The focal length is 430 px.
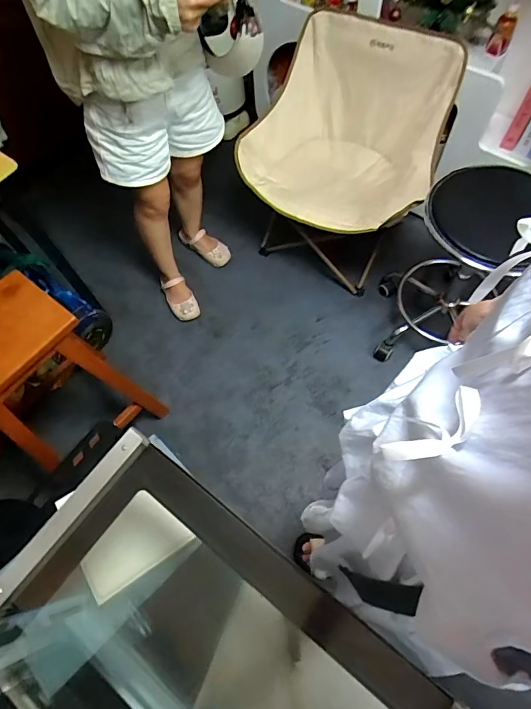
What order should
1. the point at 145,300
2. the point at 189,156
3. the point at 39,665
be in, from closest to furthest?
the point at 39,665, the point at 189,156, the point at 145,300

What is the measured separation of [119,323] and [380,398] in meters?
1.542

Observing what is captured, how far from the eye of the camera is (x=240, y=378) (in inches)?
61.33

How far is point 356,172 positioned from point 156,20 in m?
0.952

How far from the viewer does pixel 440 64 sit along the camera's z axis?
53.90 inches

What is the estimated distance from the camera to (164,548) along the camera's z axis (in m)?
0.839

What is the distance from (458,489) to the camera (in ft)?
0.755

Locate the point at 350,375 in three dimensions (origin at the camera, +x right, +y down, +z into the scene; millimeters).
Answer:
(303, 75, 1534)

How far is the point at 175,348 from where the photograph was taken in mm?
1637

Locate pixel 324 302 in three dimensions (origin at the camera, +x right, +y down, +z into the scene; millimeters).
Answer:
(229, -204, 1687)

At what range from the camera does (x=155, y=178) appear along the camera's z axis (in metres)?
1.285

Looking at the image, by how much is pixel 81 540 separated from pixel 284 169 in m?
1.340

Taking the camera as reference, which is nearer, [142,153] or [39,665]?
[39,665]

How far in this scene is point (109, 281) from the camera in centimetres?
183.1

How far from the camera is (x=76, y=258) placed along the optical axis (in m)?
1.742

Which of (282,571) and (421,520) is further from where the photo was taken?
(282,571)

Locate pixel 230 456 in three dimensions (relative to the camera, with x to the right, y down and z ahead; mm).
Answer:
(-113, 327, 1386)

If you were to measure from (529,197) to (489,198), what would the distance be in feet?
0.402

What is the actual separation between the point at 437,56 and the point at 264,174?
655 mm

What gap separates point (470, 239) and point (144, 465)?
1037 millimetres

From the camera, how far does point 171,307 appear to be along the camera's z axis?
5.472 feet

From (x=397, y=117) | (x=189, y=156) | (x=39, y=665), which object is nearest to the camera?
(x=39, y=665)
